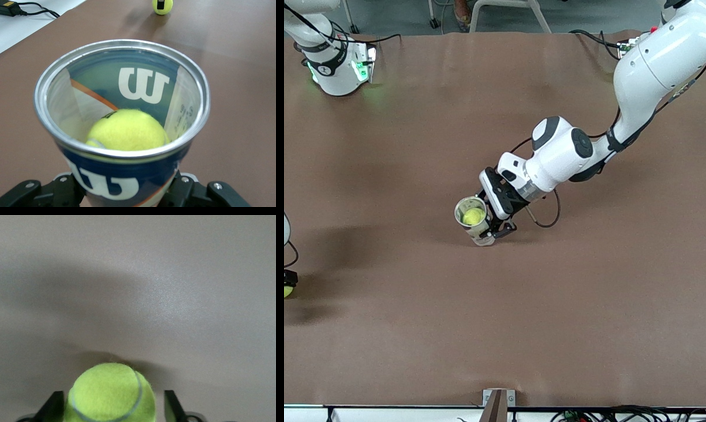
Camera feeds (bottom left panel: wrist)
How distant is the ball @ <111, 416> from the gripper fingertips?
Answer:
1.8 in.
